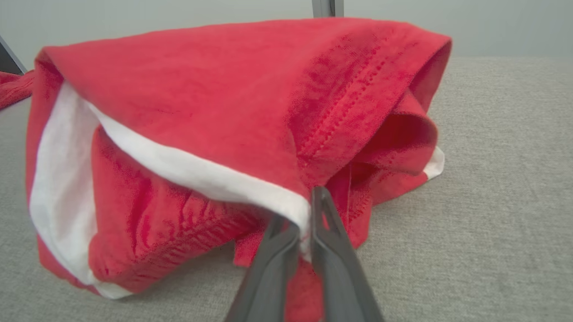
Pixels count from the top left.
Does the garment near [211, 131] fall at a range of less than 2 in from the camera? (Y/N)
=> N
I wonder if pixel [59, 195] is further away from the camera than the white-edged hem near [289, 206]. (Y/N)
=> Y
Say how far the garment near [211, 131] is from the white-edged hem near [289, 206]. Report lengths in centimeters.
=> My estimate is 3.9 cm.
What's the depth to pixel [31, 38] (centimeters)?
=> Pixel [31, 38] sits about 83.6 cm away.
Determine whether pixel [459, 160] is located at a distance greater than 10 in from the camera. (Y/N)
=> N
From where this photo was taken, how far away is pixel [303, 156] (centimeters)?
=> 9.8 cm or so.
